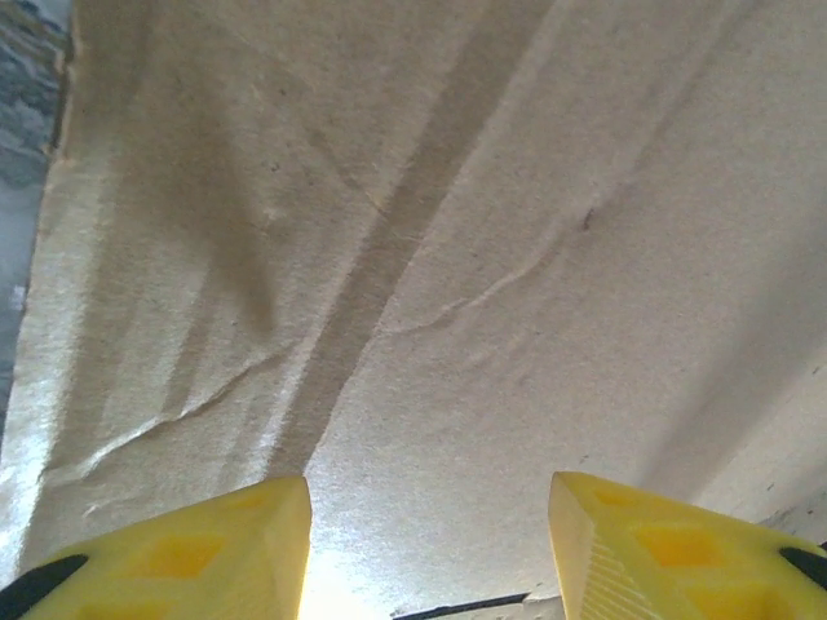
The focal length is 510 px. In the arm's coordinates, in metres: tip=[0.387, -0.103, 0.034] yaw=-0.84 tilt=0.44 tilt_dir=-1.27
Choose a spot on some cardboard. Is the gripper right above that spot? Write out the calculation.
Cardboard: pixel (427, 257)
Spot straight below the gripper: (392, 431)
Offset right in the picture ≈ 0.008 m
Offset up in the picture ≈ 0.041 m
Picture right, in the arm's axes = (cos(yaw), sin(yaw)) = (cos(-0.84), sin(-0.84)) = (0.667, -0.745)
Picture up, in the arm's axes = (-sin(yaw), cos(yaw)) = (0.745, 0.667)
Move = offset right * picture right + offset up * picture up = 0.008 * (0.667, -0.745) + 0.041 * (0.745, 0.667) = (0.036, 0.021) m
Target = tip + move = (0.387, -0.103) + (0.036, 0.021) = (0.423, -0.082) m
Length of the move = sqrt(0.036^2 + 0.021^2) = 0.042 m
Lined up (within 0.02 m)? 0.042 >= 0.02, so no
